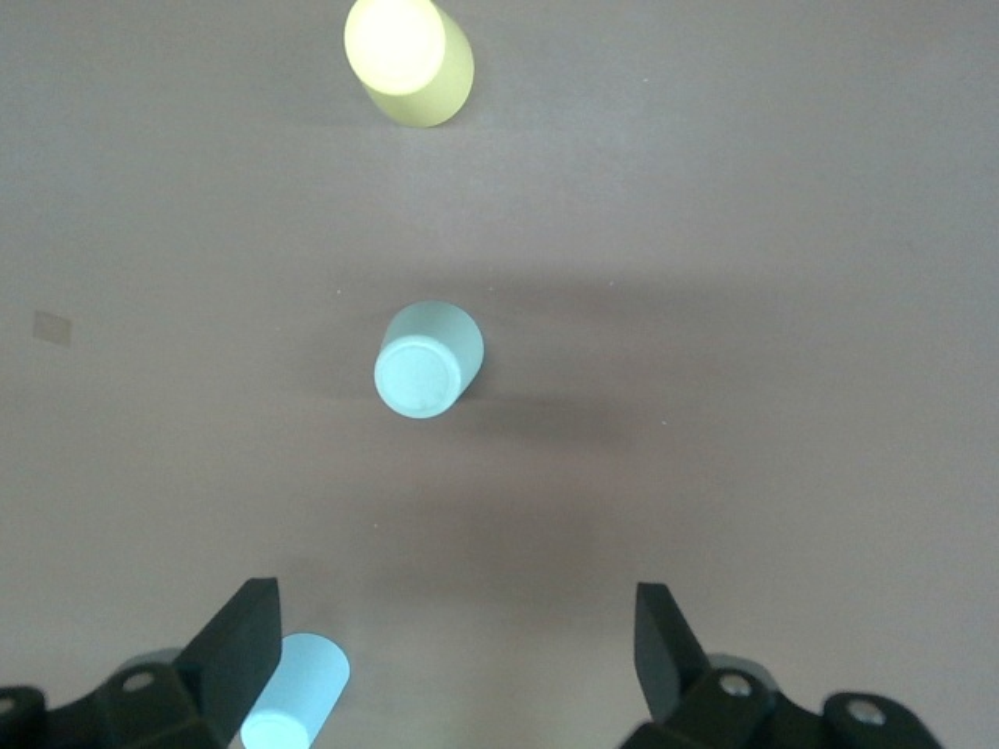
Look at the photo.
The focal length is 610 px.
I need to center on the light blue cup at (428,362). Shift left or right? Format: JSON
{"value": "left"}
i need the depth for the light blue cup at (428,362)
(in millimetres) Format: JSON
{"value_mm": 386}
